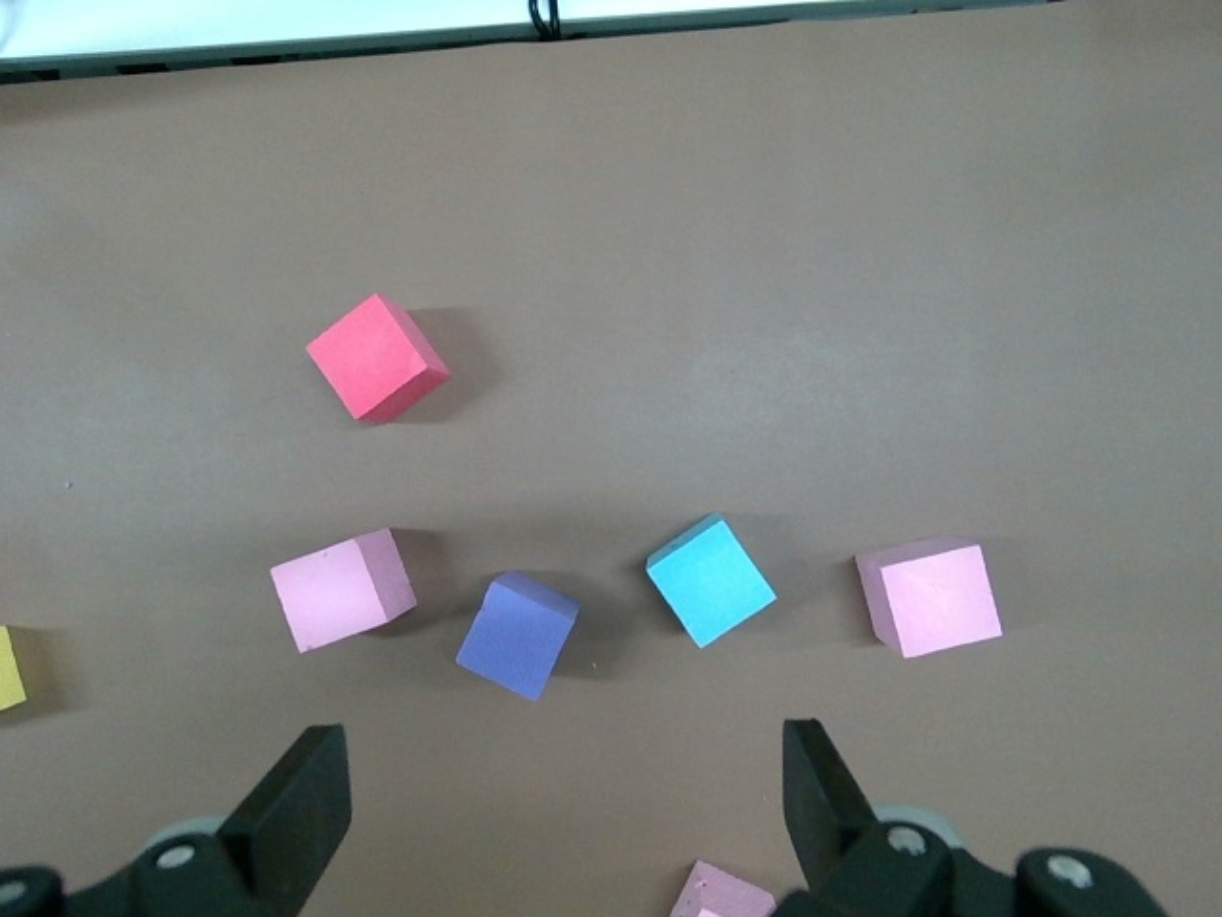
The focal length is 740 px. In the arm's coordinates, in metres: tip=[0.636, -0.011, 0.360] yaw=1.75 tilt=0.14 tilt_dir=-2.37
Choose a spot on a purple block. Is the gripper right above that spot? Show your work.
Purple block: pixel (524, 621)
Spot straight below the gripper: (635, 545)
Offset right in the image ~ -0.069 m
Offset up in the image ~ -0.041 m
Image right, in the arm's axes = (cos(yaw), sin(yaw)) = (cos(1.75), sin(1.75)) = (-0.178, 0.984)
Image up, in the arm's axes = (-sin(yaw), cos(yaw)) = (-0.984, -0.178)
Move = offset right * image right + offset up * image up = -0.069 * (-0.178, 0.984) + (-0.041) * (-0.984, -0.178) = (0.053, -0.061) m
Goal = tip + move = (0.636, -0.011) + (0.053, -0.061) = (0.689, -0.072) m
Distance to move = sqrt(0.053**2 + (-0.061)**2) = 0.081 m
Lined up (within 0.02 m)? 0.081 >= 0.02, so no
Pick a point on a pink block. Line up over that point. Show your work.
Pink block: pixel (375, 358)
Spot straight below the gripper: (635, 545)
Offset right in the image ~ -0.164 m
Offset up in the image ~ 0.128 m
Image right, in the arm's axes = (cos(yaw), sin(yaw)) = (cos(1.75), sin(1.75)) = (-0.178, 0.984)
Image up, in the arm's axes = (-sin(yaw), cos(yaw)) = (-0.984, -0.178)
Move = offset right * image right + offset up * image up = -0.164 * (-0.178, 0.984) + 0.128 * (-0.984, -0.178) = (-0.097, -0.184) m
Goal = tip + move = (0.636, -0.011) + (-0.097, -0.184) = (0.539, -0.195) m
Distance to move = sqrt((-0.097)**2 + (-0.184)**2) = 0.208 m
Already lined up (within 0.02 m)? 0.208 >= 0.02, so no
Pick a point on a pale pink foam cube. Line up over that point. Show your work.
Pale pink foam cube: pixel (930, 602)
Spot straight below the gripper: (635, 545)
Offset right in the image ~ 0.185 m
Offset up in the image ~ -0.029 m
Image right, in the arm's axes = (cos(yaw), sin(yaw)) = (cos(1.75), sin(1.75)) = (-0.178, 0.984)
Image up, in the arm's axes = (-sin(yaw), cos(yaw)) = (-0.984, -0.178)
Move = offset right * image right + offset up * image up = 0.185 * (-0.178, 0.984) + (-0.029) * (-0.984, -0.178) = (-0.004, 0.187) m
Goal = tip + move = (0.636, -0.011) + (-0.004, 0.187) = (0.632, 0.176) m
Distance to move = sqrt((-0.004)**2 + 0.187**2) = 0.187 m
Already lined up (within 0.02 m)? 0.187 >= 0.02, so no
